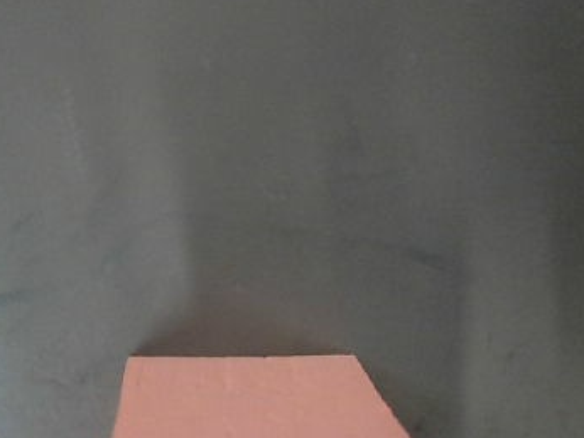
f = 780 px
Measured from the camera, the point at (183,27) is 19 cm away.
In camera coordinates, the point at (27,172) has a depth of 19 cm.
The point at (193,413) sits 17 cm from the camera.
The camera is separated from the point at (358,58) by 20 cm.
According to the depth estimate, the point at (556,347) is 22 cm from the camera.
